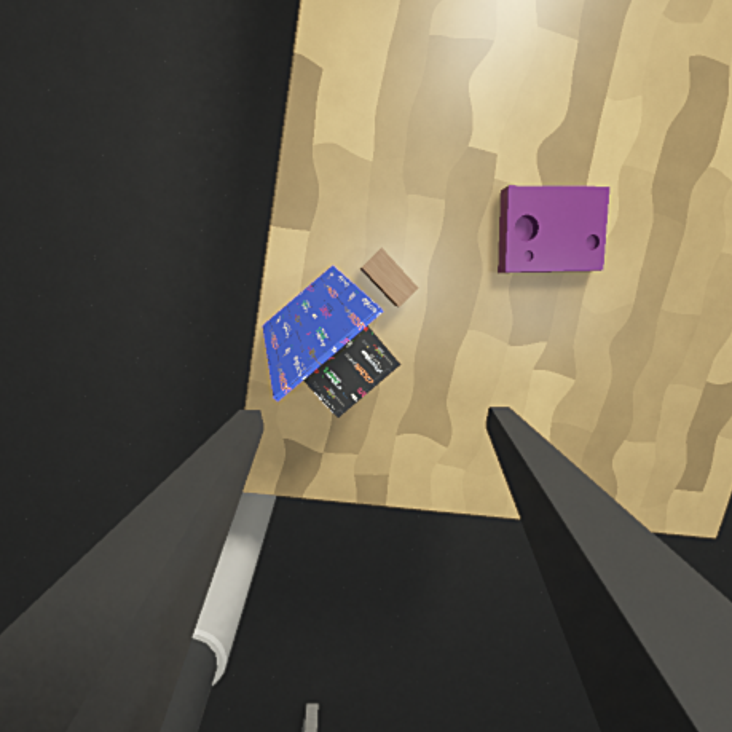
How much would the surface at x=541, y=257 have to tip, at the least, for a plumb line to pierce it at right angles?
About 1 deg
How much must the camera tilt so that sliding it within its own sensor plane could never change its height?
About 14 deg
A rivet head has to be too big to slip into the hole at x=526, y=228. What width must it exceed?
About 2.7 cm
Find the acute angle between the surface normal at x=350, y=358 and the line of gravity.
About 0 deg
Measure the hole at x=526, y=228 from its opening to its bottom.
About 1.0 cm
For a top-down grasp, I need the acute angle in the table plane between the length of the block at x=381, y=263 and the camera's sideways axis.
About 46 deg
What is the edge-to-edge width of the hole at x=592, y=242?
About 1.6 cm
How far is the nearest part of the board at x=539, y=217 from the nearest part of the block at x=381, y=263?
About 9.7 cm
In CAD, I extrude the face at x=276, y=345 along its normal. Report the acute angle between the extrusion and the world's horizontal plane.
About 23 deg
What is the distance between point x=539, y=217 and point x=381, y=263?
About 17.5 cm
